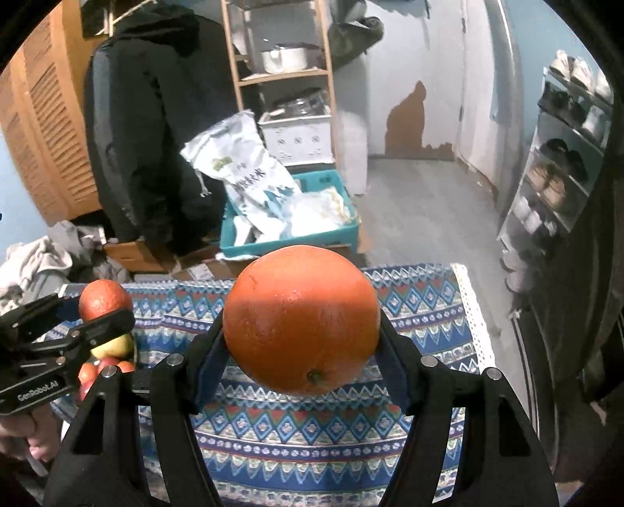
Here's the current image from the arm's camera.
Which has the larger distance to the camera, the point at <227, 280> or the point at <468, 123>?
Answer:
point at <468, 123>
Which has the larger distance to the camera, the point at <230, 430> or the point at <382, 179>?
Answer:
point at <382, 179>
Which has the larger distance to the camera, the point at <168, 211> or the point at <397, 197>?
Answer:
point at <397, 197>
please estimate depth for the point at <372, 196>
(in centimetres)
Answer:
123.6
